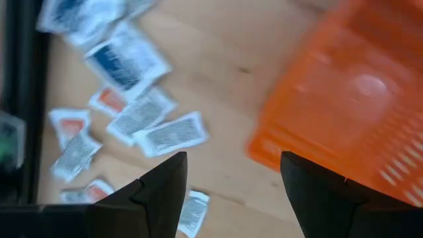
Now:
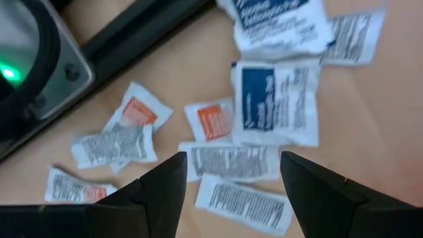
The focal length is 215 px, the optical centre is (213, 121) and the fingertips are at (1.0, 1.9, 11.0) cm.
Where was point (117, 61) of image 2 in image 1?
[26, 104]
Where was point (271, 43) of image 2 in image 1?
[90, 31]
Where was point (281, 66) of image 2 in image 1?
[109, 39]
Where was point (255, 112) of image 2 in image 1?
[121, 75]
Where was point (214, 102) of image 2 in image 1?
[101, 88]
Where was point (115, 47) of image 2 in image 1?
[19, 97]
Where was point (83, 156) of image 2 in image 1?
[64, 173]
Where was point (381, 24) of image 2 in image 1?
out of view
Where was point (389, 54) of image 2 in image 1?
out of view
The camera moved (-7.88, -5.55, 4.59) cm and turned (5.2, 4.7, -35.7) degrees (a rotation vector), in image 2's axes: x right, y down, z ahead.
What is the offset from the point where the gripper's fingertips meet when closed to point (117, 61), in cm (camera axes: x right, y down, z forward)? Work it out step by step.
In image 1: (26, 104)
Lens distortion: small
Without the rotation = (26, 104) rotated by (-5.2, -4.7, 35.7) degrees = (42, 6)
Parallax in x = 42 − 117 = -75 px
Pixels from centre = 42 − 213 = -171 px
Depth = (focal length × move right − pixels from centre × move ahead) ÷ parallax = (215 × (-7.88) − (-171) × 4.59) ÷ (-75) = (-1694.2 − (-784.89)) ÷ (-75) = -909.31 ÷ (-75) = 12.1 cm
Right of the camera = (x − centre x) × depth ÷ focal length = (117 − 213) × 12.1 ÷ 215 = -5.4 cm
Down from the camera = (y − centre y) × depth ÷ focal length = (61 − 121) × 12.1 ÷ 215 = -3.4 cm
From the fingertips = (right, down, depth) − fingertips = (-5.4, -3.4, 12.1) − (1.0, 1.9, 11.0) = (-6.4, -5.3, 1.1) cm
Is that point where the fingertips would close? no
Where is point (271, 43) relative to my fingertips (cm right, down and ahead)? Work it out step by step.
In image 1: (90, 31)
Lens distortion: small
Without the rotation = (90, 31) rotated by (-5.2, -4.7, 35.7) degrees = (144, -10)
Parallax in x = 144 − 271 = -127 px
Pixels from centre = 144 − 213 = -69 px
Depth = (focal length × move right − pixels from centre × move ahead) ÷ parallax = (215 × (-7.88) − (-69) × 4.59) ÷ (-127) = (-1694.2 − (-316.71)) ÷ (-127) = -1377.49 ÷ (-127) = 10.8 cm
Right of the camera = (x − centre x) × depth ÷ focal length = (271 − 213) × 10.8 ÷ 215 = 2.9 cm
Down from the camera = (y − centre y) × depth ÷ focal length = (43 − 121) × 10.8 ÷ 215 = -3.9 cm
From the fingertips = (right, down, depth) − fingertips = (2.9, -3.9, 10.8) − (1.0, 1.9, 11.0) = (1.9, -5.8, -0.2) cm
Is that point where the fingertips would close? no
